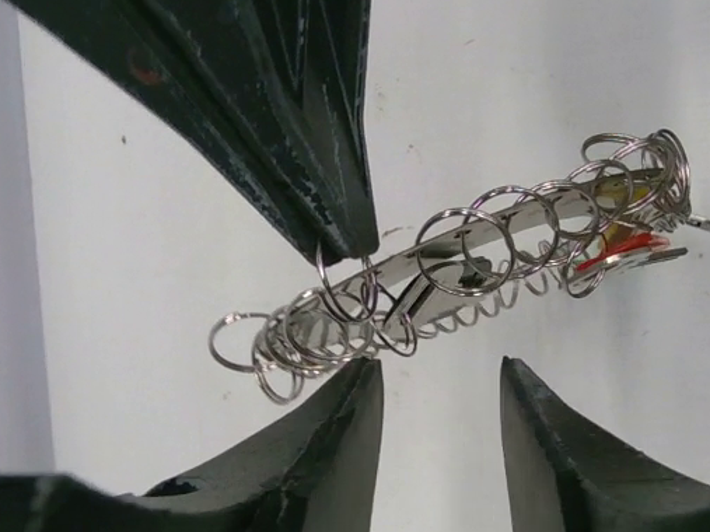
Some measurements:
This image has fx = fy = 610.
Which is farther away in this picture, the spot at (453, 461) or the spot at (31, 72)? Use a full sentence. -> Of the pair the spot at (453, 461) and the spot at (31, 72), the one farther out is the spot at (31, 72).
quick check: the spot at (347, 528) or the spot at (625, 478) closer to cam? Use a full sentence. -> When the spot at (347, 528) and the spot at (625, 478) are compared by distance to the camera, the closer is the spot at (625, 478).
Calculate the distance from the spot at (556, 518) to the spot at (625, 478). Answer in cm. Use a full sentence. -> Measured in 3D, the distance from the spot at (556, 518) to the spot at (625, 478) is 1 cm.
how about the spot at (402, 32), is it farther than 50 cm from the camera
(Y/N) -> N
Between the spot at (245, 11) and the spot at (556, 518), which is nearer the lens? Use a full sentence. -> The nearer to the camera, of the spot at (556, 518) and the spot at (245, 11), is the spot at (556, 518).
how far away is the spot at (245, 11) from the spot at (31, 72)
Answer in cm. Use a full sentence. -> The distance from the spot at (31, 72) to the spot at (245, 11) is 67 cm.
